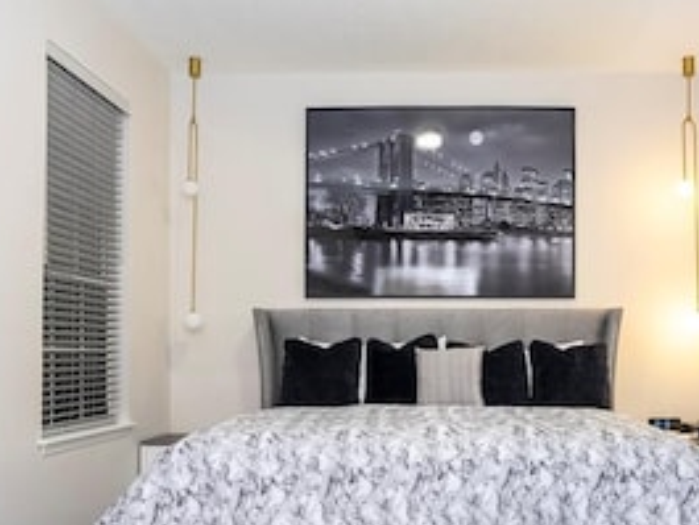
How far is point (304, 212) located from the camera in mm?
5472

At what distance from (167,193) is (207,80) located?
28.8 inches

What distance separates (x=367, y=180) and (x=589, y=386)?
70.6 inches

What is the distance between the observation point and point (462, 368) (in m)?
4.76

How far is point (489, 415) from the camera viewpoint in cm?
367

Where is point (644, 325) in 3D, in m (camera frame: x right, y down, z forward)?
(1.76, 0.38, 5.19)

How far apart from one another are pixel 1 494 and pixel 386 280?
2548 millimetres

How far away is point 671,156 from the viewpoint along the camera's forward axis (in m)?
5.30

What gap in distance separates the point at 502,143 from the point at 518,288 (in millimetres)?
864

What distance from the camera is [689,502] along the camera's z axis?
9.25ft

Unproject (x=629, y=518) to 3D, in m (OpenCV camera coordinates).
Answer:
(0.92, 0.84, 2.84)

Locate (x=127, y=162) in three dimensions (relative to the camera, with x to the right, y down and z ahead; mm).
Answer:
(-1155, -515, 4955)

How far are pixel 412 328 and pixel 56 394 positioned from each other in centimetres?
200

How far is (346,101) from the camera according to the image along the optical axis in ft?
18.1

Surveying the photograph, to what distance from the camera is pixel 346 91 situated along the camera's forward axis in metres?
5.54

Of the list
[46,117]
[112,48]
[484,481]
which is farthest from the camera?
[112,48]

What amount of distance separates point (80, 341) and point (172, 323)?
1.09 meters

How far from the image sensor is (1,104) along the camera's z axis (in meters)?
3.60

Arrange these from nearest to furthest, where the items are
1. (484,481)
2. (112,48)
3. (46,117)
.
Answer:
1. (484,481)
2. (46,117)
3. (112,48)

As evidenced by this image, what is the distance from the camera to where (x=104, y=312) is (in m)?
4.70

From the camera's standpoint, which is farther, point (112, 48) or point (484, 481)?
point (112, 48)

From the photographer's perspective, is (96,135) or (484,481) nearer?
(484,481)
